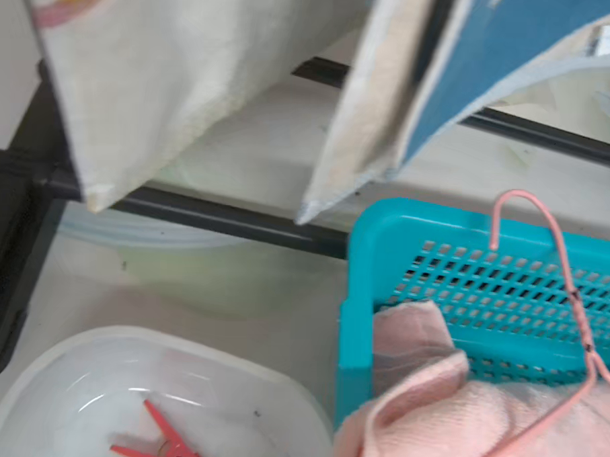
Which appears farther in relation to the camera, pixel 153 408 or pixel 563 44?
pixel 563 44

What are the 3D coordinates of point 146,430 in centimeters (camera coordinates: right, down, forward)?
(-9.3, 11.3, 26.5)

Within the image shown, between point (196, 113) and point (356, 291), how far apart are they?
10.9 cm

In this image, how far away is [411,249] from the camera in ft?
0.879

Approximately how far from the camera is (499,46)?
213mm

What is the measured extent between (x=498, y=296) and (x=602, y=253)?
65mm

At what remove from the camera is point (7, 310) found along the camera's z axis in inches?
10.17

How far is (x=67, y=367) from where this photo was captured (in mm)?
227

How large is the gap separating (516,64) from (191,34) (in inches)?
6.63

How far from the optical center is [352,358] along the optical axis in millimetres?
208

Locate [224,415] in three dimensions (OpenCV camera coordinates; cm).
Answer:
(-4.9, 10.9, 27.6)

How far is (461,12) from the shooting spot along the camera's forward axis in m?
0.132

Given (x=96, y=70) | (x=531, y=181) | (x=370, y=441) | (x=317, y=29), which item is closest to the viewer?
(x=96, y=70)

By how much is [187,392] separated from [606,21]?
351mm

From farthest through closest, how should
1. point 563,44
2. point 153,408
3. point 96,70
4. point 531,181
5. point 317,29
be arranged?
point 531,181, point 563,44, point 153,408, point 317,29, point 96,70

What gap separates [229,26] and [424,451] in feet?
0.588

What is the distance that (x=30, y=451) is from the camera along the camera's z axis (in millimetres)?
230

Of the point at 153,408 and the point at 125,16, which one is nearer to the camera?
the point at 125,16

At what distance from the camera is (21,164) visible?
0.287 m

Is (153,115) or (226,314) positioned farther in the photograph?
(226,314)

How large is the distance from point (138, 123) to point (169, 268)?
160 millimetres

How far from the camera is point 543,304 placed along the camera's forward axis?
304mm

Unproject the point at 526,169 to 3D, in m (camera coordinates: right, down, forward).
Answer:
(0.219, -0.054, 0.444)
